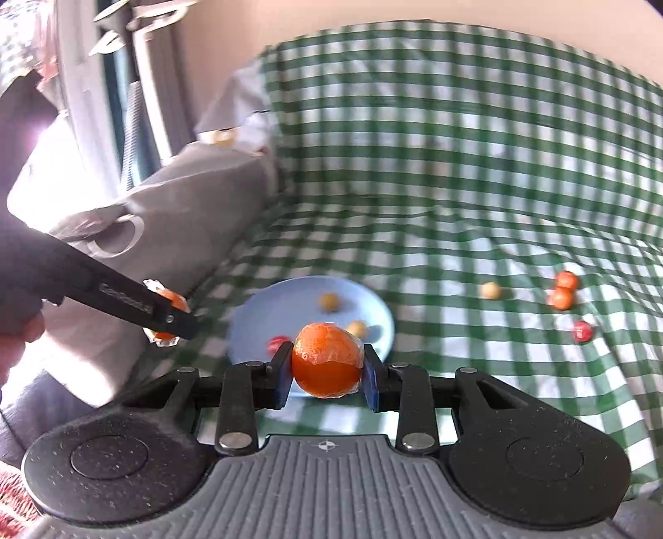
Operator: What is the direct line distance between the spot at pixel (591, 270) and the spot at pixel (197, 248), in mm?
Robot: Between the spot at pixel (591, 270) and the spot at pixel (197, 248), the distance is 685 mm.
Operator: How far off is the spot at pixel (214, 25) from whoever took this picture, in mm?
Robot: The distance between the lens and the spot at pixel (214, 25) is 725 mm.
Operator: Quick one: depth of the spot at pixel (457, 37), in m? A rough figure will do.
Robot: The spot at pixel (457, 37) has a depth from the camera of 0.47 m.
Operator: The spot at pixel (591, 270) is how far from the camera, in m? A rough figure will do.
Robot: Seen from the camera, the spot at pixel (591, 270) lies at a depth of 0.42 m.
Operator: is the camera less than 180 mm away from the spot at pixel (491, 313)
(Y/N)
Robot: N.
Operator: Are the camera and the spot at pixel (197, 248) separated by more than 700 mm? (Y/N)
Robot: N.
